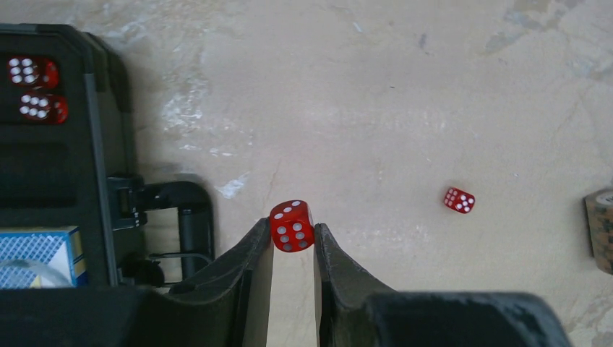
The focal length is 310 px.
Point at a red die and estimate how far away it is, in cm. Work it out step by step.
Location: (292, 230)
Edge pixels: (271, 229), (312, 222)
Size in pixels = sqrt((312 - 271)**2 + (229 - 222)**2) = 42 px
Physical size ~ 1.7 cm
Depth = focal length * physical size / size in pixels = 310 * 1.7 / 42 = 12.5 cm
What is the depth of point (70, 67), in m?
0.182
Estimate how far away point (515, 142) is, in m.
0.270
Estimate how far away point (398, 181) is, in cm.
26.8
